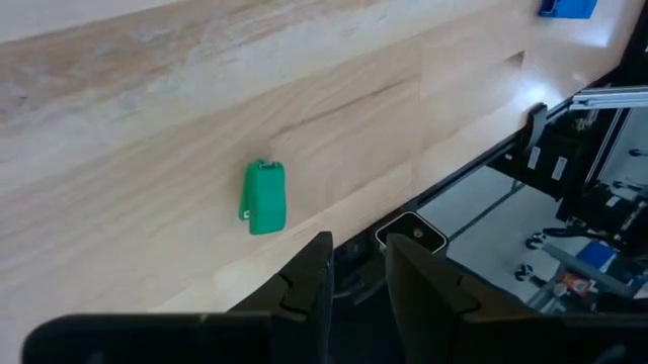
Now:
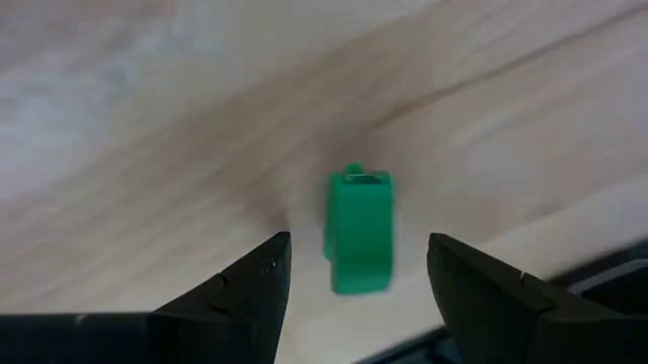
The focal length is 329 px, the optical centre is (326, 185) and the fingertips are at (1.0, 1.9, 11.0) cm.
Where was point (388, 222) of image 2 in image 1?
[283, 191]
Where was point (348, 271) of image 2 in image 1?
[261, 220]
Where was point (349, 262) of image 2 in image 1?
[262, 215]
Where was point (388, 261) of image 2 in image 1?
[284, 214]
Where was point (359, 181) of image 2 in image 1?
[266, 168]
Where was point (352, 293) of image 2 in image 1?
[261, 233]
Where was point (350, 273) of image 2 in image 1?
[263, 222]
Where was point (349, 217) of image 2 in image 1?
[262, 189]
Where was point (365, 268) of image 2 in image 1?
[271, 218]
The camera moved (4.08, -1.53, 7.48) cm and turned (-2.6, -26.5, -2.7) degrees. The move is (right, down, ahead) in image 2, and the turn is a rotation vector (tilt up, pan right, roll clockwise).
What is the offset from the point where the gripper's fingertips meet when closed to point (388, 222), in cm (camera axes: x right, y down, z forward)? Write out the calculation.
Match in image 1: (283, 191)
Lens distortion: small
With the camera's turn undone = (283, 191) rotated by (2.6, 26.5, 2.7) degrees = (440, 177)
Shift in x = 440 - 388 = 52 px
Pixels from centre = 440 - 326 = 114 px
Depth = (focal length * move right - pixels from centre * move ahead) / shift = (329 * 4.08 - 114 * 7.48) / 52 = (1342.32 - 852.72) / 52 = 489.6 / 52 = 9.4 cm
Right of the camera = (x - centre x) * depth / focal length = (388 - 326) * 9.4 / 329 = 1.8 cm
Down from the camera = (y - centre y) * depth / focal length = (222 - 185) * 9.4 / 329 = 1.1 cm
From the fingertips = (right, down, depth) - fingertips = (1.8, 1.1, 9.4) - (1.0, 1.9, 11.0) = (0.8, -0.8, -1.6) cm
Between the fingers? maybe
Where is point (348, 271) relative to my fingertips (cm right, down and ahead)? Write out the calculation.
Match in image 1: (261, 220)
Lens distortion: small
With the camera's turn undone = (261, 220) rotated by (2.6, 26.5, 2.7) degrees = (415, 206)
Shift in x = 415 - 348 = 67 px
Pixels from centre = 415 - 326 = 89 px
Depth = (focal length * move right - pixels from centre * move ahead) / shift = (329 * 4.08 - 89 * 7.48) / 67 = (1342.32 - 665.72) / 67 = 676.6 / 67 = 10.1 cm
Right of the camera = (x - centre x) * depth / focal length = (348 - 326) * 10.1 / 329 = 0.7 cm
Down from the camera = (y - centre y) * depth / focal length = (271 - 185) * 10.1 / 329 = 2.6 cm
From the fingertips = (right, down, depth) - fingertips = (0.7, 2.6, 10.1) - (1.0, 1.9, 11.0) = (-0.3, 0.7, -0.9) cm
Between the fingers? yes
